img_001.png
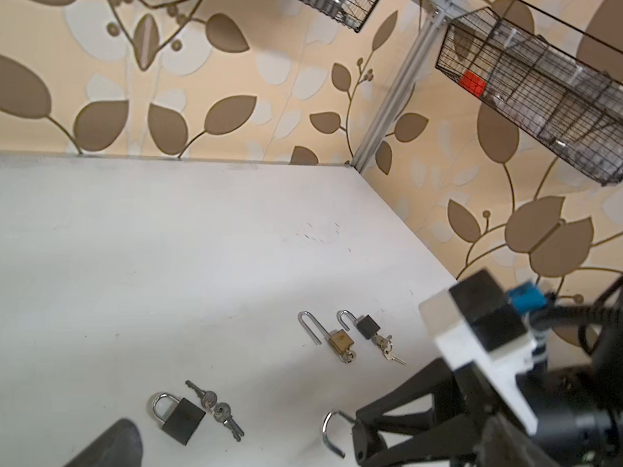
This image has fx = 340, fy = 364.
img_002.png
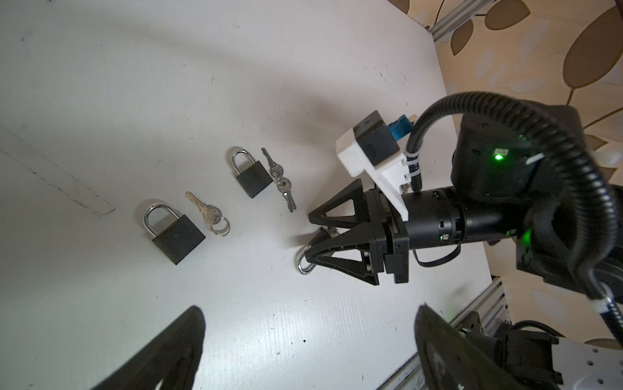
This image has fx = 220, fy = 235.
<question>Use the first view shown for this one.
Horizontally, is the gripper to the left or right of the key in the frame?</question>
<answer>right</answer>
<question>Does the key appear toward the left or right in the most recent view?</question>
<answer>left</answer>
